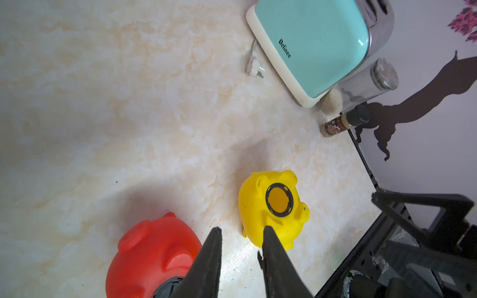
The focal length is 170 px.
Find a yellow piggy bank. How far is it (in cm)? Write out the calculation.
Pixel: (270, 205)
Endpoints: (240, 214), (307, 207)
Span in pixels = √((307 − 240)² + (214 − 207)²) = 67 px
True span ≈ 10.2 cm
Depth = focal length × true span / span in pixels = 170 × 10.2 / 67 = 25.9 cm
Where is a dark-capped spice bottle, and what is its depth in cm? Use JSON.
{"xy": [355, 117], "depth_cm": 36.5}
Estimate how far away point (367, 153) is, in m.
0.547
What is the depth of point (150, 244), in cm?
18.4
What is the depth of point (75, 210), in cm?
23.1
